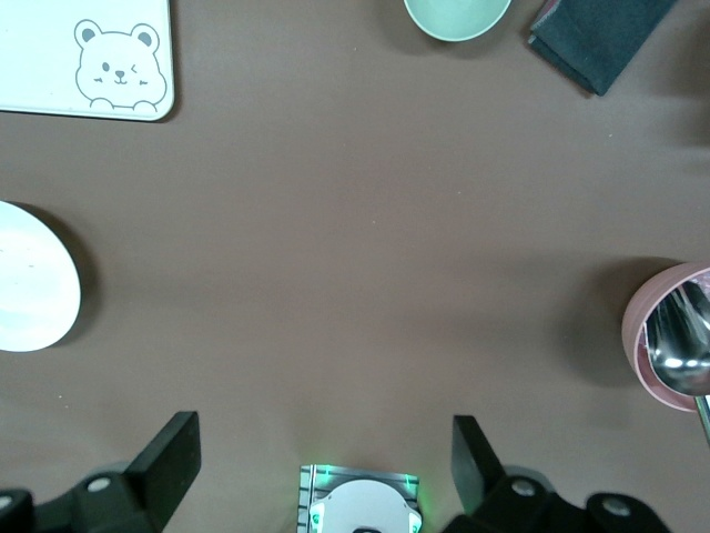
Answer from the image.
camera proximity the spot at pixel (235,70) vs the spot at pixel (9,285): the spot at pixel (235,70)
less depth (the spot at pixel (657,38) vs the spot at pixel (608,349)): the spot at pixel (657,38)
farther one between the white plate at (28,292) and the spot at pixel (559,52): the white plate at (28,292)
